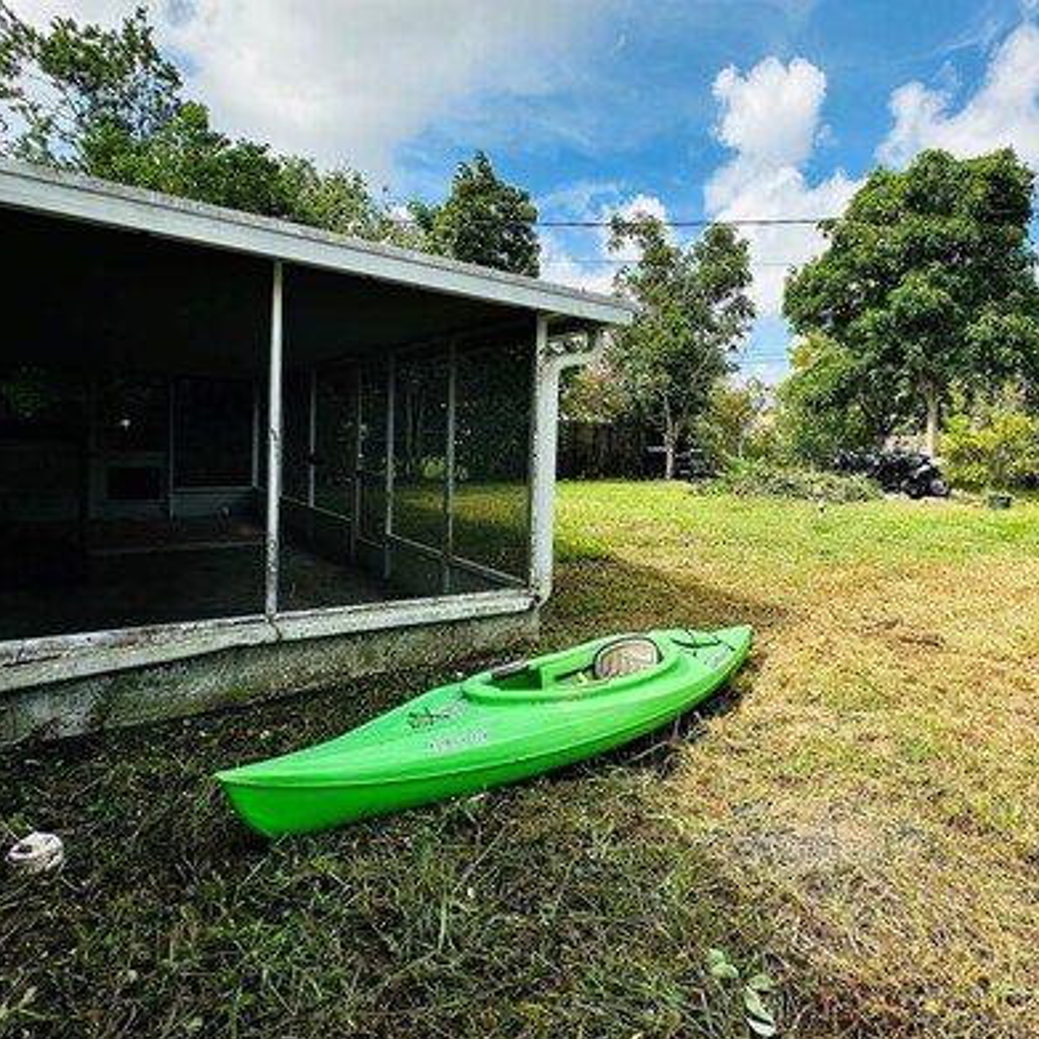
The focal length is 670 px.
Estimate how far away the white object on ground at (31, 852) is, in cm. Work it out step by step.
Edges: (6, 854), (65, 854)
True span ≈ 18.2 cm
Apparent span = 65 - 6 = 59 px
Distance from the camera = focal length * true span / apparent span = 670 * 18.2 / 59 = 206.7 cm
